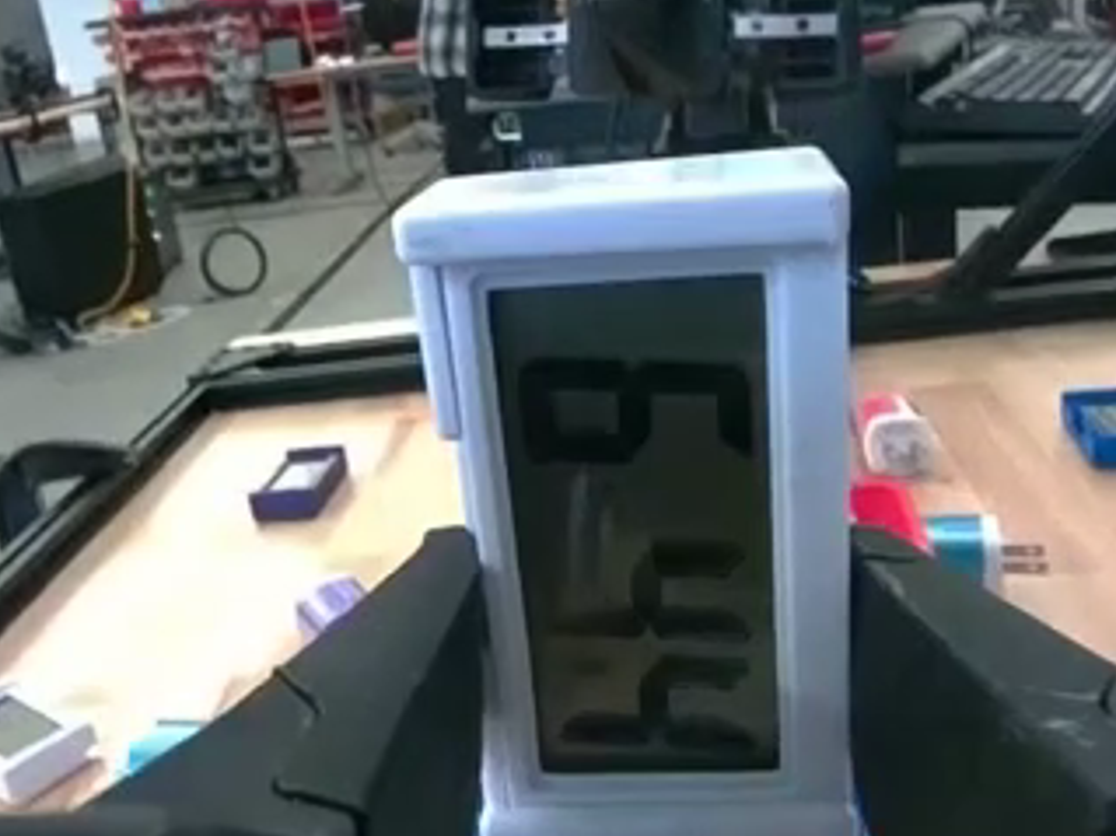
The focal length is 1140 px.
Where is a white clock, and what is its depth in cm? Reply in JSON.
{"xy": [631, 295], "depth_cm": 9.1}
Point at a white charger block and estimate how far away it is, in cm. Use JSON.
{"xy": [8, 743], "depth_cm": 40.8}
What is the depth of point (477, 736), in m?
0.089
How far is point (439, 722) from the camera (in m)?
0.075
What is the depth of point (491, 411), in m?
0.095
